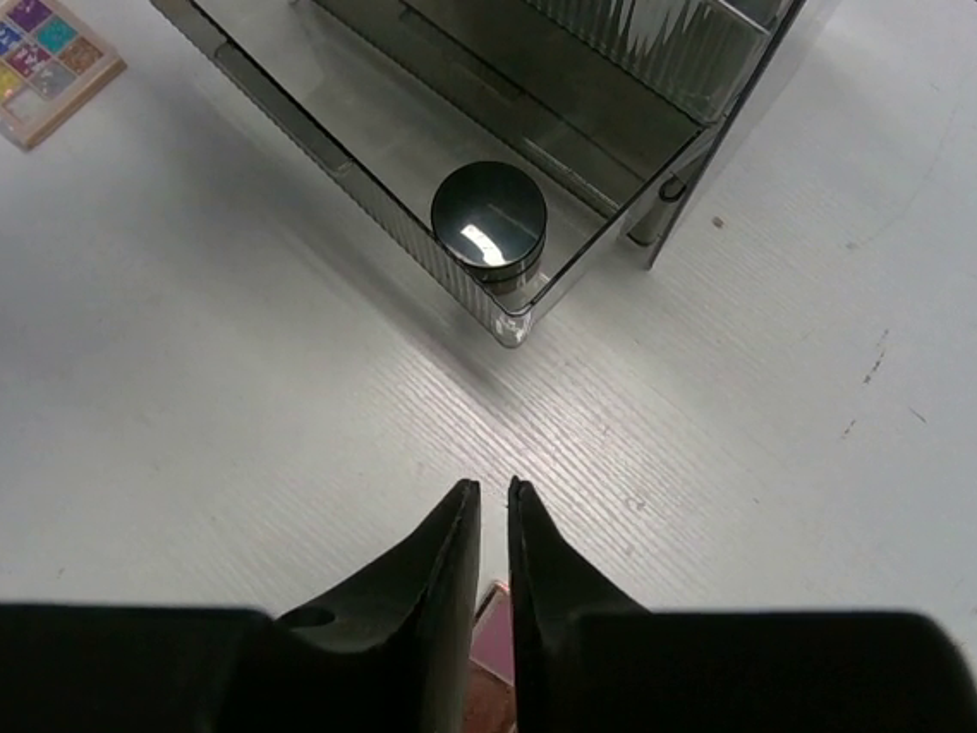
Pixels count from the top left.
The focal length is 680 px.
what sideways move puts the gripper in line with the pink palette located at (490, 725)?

Left 0.8 cm.

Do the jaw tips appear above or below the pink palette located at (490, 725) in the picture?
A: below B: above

B: above

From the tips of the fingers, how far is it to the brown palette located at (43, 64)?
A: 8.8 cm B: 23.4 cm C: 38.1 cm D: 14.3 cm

C: 38.1 cm

